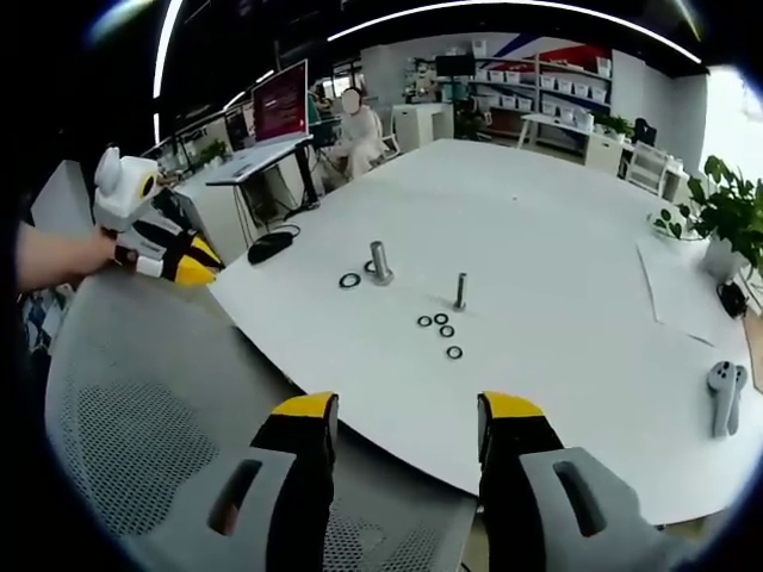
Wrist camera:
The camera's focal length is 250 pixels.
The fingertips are 0.14 metres off the table.
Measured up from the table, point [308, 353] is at 0.00 metres.
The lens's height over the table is 0.26 metres.
